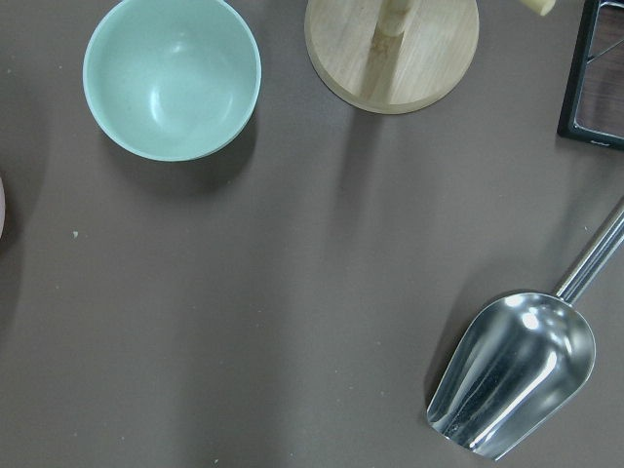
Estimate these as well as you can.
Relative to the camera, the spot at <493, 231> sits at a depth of 388 mm.
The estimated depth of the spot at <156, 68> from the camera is 379 mm.
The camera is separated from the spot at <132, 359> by 387 mm.
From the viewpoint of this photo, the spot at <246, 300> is 388 mm away.
